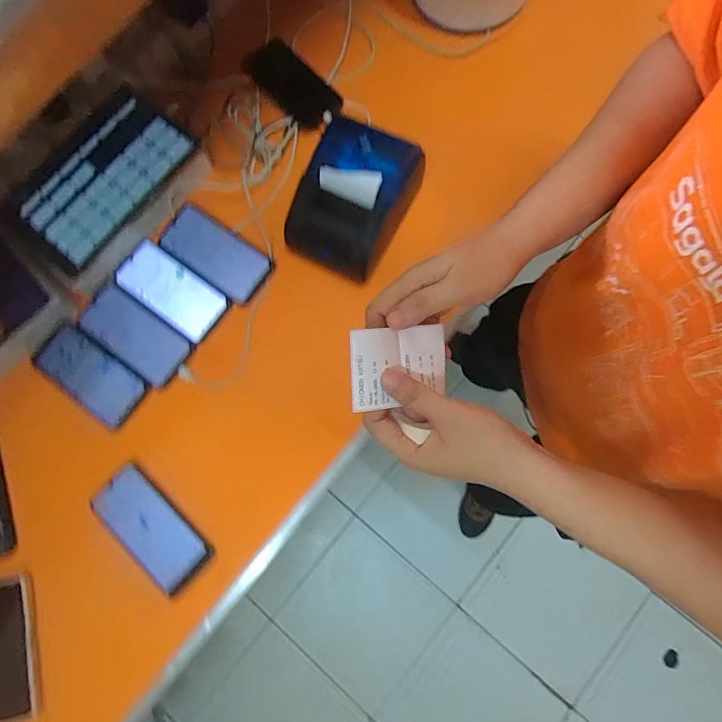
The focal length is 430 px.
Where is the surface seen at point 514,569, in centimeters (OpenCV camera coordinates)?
(49.7, 67.6, 139.5)

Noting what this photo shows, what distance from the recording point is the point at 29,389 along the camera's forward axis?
0.597 meters

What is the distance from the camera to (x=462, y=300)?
12.97 inches

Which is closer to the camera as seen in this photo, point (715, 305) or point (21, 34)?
point (715, 305)

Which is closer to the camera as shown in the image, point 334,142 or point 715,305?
point 715,305

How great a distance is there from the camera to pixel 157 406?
0.592 m

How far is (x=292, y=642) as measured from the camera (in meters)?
1.354

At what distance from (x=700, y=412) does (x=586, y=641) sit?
146.3cm

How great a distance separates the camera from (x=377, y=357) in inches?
12.96

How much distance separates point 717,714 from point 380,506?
1.130 meters

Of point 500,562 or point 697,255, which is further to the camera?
point 500,562

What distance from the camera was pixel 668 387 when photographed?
0.292 m

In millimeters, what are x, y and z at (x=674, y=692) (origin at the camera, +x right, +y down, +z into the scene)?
(933, 988, 1282)

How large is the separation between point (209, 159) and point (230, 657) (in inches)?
53.23

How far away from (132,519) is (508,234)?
559 millimetres

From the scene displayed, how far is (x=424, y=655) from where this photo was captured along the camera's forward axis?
134.7 cm

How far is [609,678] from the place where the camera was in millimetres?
1310

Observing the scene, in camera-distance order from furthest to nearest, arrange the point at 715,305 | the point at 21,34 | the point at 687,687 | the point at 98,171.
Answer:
the point at 687,687
the point at 98,171
the point at 21,34
the point at 715,305

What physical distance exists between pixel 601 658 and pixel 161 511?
1.457 metres

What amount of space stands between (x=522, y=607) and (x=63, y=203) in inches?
62.36

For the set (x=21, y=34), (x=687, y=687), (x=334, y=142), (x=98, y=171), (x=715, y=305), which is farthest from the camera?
(x=687, y=687)

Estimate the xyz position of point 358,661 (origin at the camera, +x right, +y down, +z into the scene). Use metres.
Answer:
(-0.007, 0.939, 1.338)

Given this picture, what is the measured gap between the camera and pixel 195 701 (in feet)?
4.014
